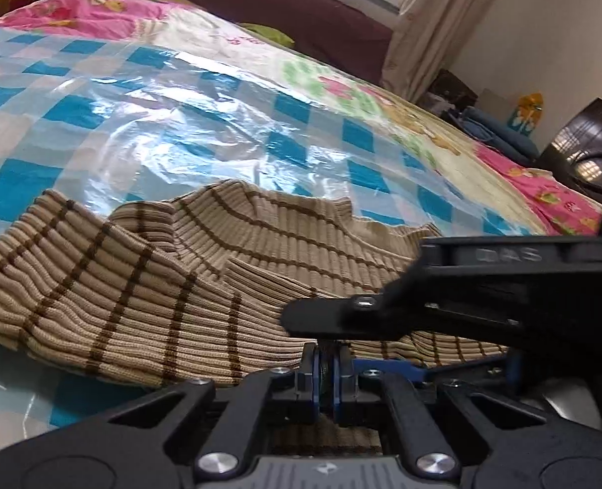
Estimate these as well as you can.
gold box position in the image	Can't see any gold box.
closest to lens, the spot at pixel [180, 17] or the checked plastic sheet at [203, 129]	checked plastic sheet at [203, 129]
